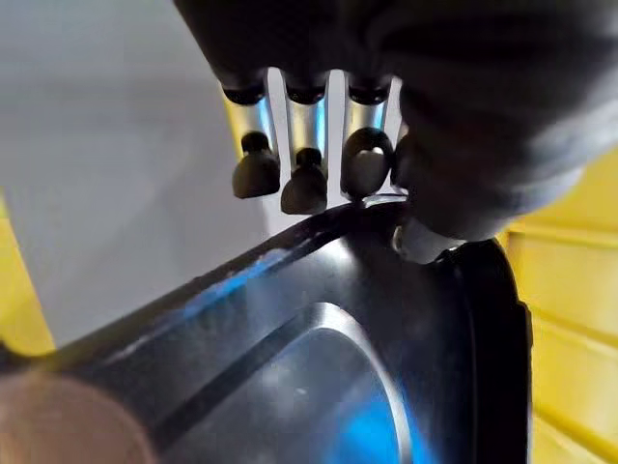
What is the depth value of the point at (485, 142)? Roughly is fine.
7 cm.
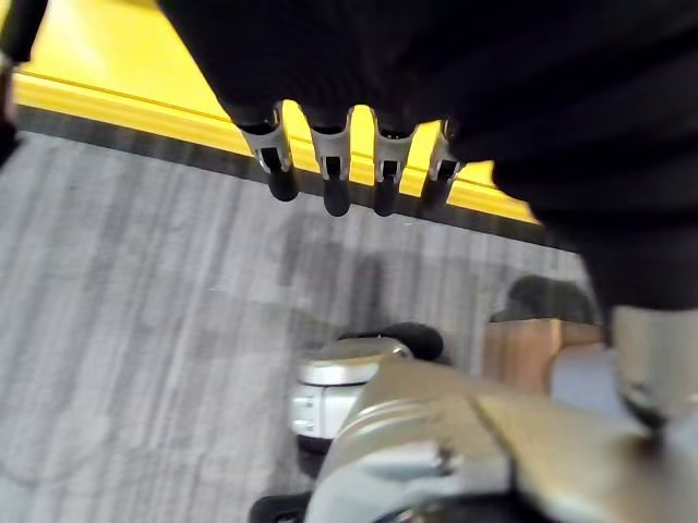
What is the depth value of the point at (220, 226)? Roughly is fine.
58 cm.
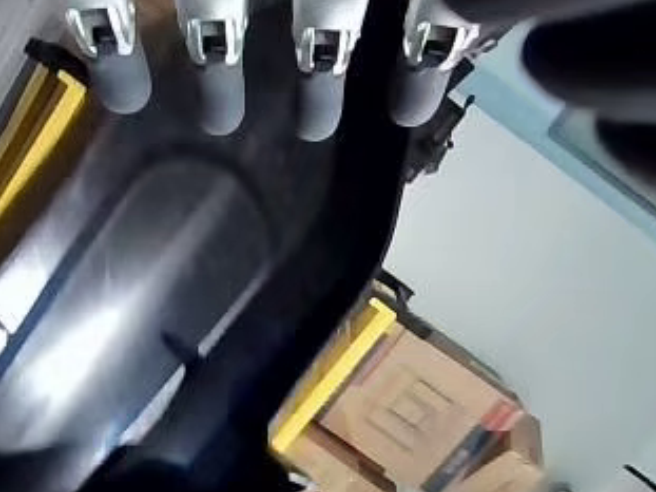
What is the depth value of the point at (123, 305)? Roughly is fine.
26 cm.
